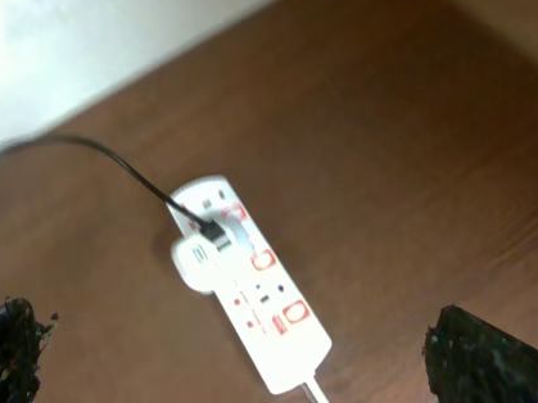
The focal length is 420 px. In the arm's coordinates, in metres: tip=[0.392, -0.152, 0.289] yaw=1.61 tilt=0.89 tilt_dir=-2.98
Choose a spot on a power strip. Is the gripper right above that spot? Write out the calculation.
Power strip: at (231, 267)
Going straight down, the gripper lands at: (288, 360)
Offset right in the picture ≈ -0.044 m
Offset up in the picture ≈ 0.073 m
Picture right, in the arm's axes = (cos(yaw), sin(yaw)) = (cos(1.61), sin(1.61)) = (-0.039, 0.999)
Picture up, in the arm's axes = (-sin(yaw), cos(yaw)) = (-0.999, -0.039)
Move = offset right × picture right + offset up × picture up = -0.044 × (-0.039, 0.999) + 0.073 × (-0.999, -0.039) = (-0.071, -0.047) m
New position = tip + move = (0.392, -0.152) + (-0.071, -0.047) = (0.321, -0.199) m
Distance to move = √((-0.071)² + (-0.047)²) = 0.085 m
Lined up (within 0.02 m)? 0.085 ≥ 0.02, so no
